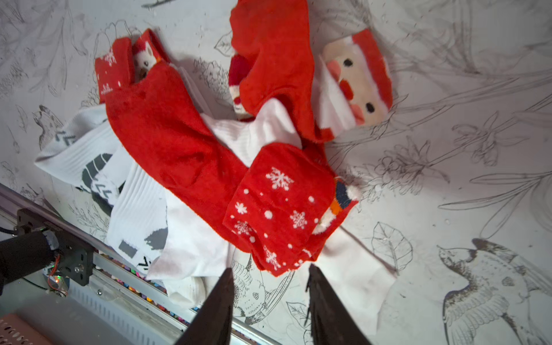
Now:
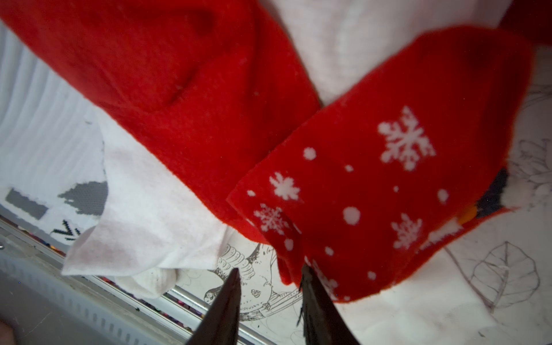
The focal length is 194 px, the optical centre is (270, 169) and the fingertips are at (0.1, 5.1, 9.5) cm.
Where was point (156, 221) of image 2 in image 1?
[191, 244]
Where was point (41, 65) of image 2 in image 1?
[141, 175]
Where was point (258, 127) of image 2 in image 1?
[228, 185]
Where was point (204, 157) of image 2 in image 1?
[210, 203]
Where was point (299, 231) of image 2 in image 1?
[255, 231]
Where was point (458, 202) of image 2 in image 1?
[321, 201]
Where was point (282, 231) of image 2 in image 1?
[248, 232]
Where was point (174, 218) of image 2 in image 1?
[200, 240]
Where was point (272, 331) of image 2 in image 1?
[273, 329]
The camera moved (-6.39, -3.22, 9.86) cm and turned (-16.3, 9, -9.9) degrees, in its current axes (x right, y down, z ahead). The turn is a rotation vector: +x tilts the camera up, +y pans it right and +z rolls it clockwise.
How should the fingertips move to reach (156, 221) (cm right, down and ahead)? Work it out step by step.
Match in image 1: (191, 244)
Lens distortion: small, but non-square pixels can throw off triangulation
Depth by eye ≈ 12.0 cm
Right of the camera ≈ -7.0 cm
Down from the camera ≈ 3.0 cm
Offset = (right, down, depth) − fingertips = (-7.0, 3.0, 12.0) − (0.1, 5.1, 9.5) = (-7.1, -2.1, 2.5) cm
Between the fingers? no
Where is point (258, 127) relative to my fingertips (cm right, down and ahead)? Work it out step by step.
Match in image 1: (228, 185)
Lens distortion: small
With the camera's turn undone = (228, 185) rotated by (16.3, -9, 9.9) degrees = (196, 118)
Parallax in x = 196 − 258 = -62 px
Pixels from centre = 196 − 270 = -74 px
Depth = (focal length × move right − pixels from centre × move ahead) / parallax = (194 × (-6.39) − (-74) × 9.86) / (-62) = (-1239.66 − (-729.64)) / (-62) = -510.02 / (-62) = 8.2 cm
Right of the camera ≈ -0.5 cm
Down from the camera ≈ -1.6 cm
Offset = (right, down, depth) − fingertips = (-0.5, -1.6, 8.2) − (0.1, 5.1, 9.5) = (-0.6, -6.7, -1.3) cm
Between the fingers? no
